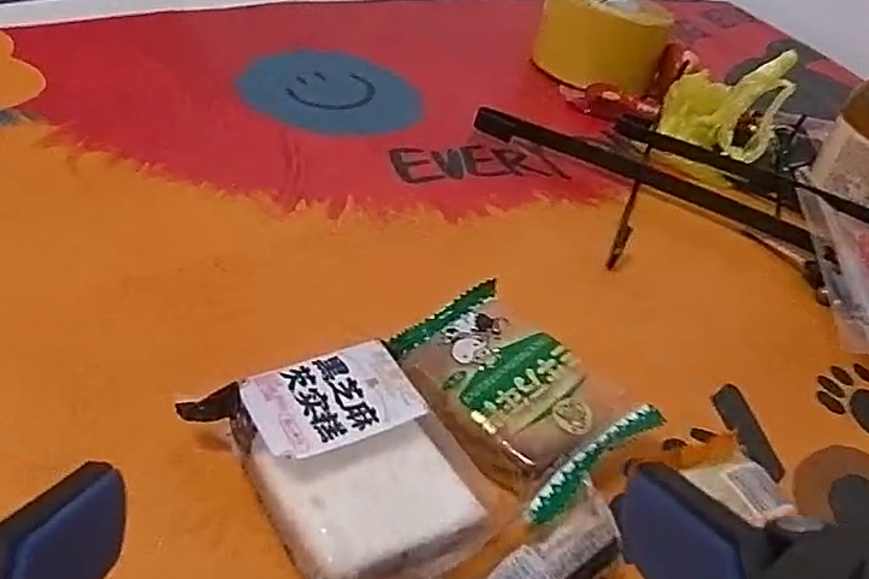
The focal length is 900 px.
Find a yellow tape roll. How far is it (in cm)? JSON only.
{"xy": [597, 30], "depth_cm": 50.6}
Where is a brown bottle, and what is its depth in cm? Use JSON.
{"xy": [864, 160], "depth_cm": 45.4}
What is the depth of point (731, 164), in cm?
46.1
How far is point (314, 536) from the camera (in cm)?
21.8
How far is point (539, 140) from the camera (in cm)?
44.4
